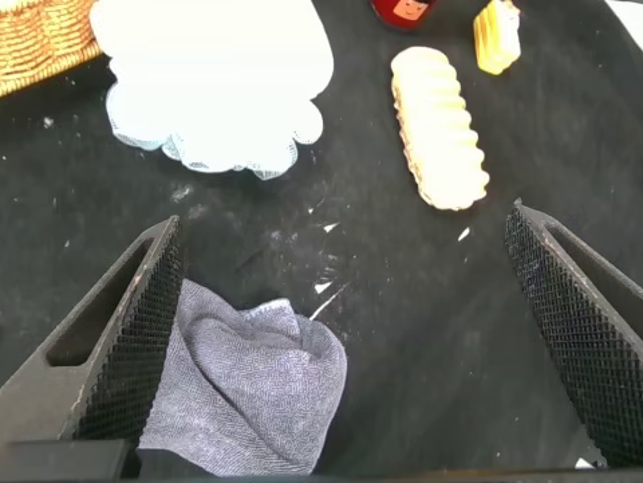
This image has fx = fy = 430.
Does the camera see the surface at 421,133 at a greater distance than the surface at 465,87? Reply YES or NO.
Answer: NO
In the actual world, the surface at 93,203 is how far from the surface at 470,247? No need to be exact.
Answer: Approx. 293 millimetres
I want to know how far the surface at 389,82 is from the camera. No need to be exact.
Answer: Approx. 395 millimetres
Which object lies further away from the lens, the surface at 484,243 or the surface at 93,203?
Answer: The surface at 484,243
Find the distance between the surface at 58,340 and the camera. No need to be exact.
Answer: Approx. 78 millimetres
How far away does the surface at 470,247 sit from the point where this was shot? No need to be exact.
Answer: Approx. 375 millimetres
